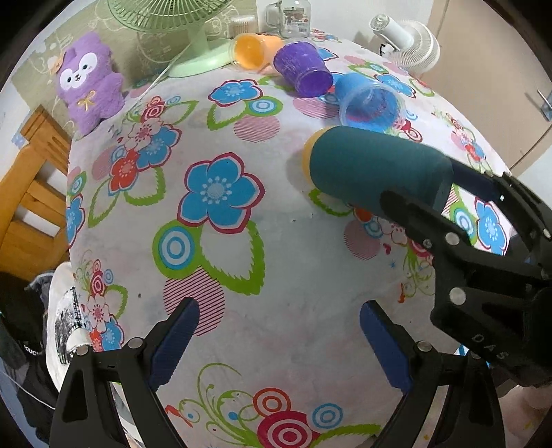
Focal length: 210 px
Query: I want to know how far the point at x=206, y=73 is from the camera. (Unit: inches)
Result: 11.2 inches
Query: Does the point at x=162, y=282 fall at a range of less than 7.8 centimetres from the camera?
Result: no
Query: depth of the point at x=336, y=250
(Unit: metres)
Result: 0.176 metres
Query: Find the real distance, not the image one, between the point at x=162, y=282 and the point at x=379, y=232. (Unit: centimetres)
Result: 20.5 centimetres
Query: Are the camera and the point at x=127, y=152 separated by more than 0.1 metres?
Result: yes
